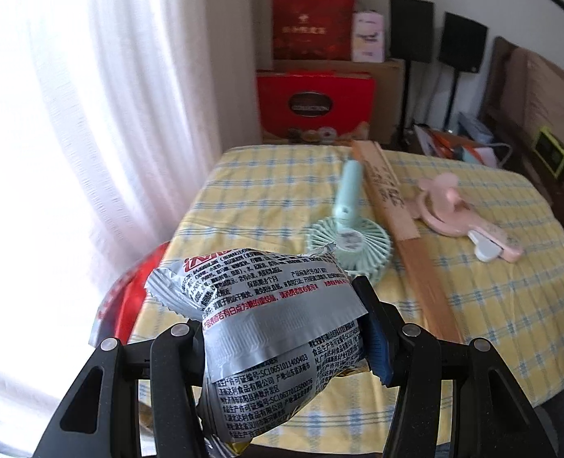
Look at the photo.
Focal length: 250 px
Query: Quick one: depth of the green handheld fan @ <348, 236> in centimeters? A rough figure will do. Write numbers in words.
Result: twenty-three centimetres
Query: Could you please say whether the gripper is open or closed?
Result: Partly closed, around an object
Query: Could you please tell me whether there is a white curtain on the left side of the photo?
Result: Yes, a white curtain hangs on the left side.
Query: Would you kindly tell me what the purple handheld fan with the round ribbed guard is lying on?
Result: The handheld fan with the round ribbed guard is actually mint green, not purple, and it is lying on a checked tablecloth.
